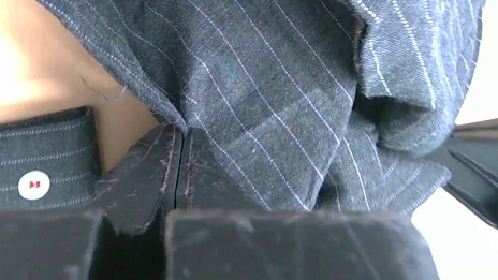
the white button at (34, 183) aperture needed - 11 mm
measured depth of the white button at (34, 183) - 157 mm
